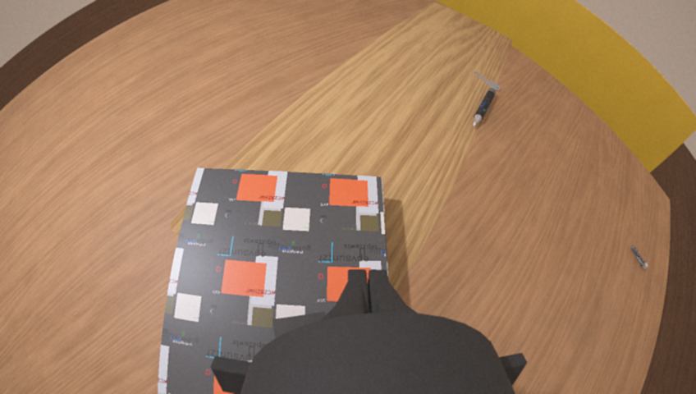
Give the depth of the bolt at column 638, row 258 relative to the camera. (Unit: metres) 0.267 metres
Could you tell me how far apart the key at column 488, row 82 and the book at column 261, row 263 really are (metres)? 0.412 metres
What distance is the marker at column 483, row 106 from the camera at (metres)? 0.350 metres
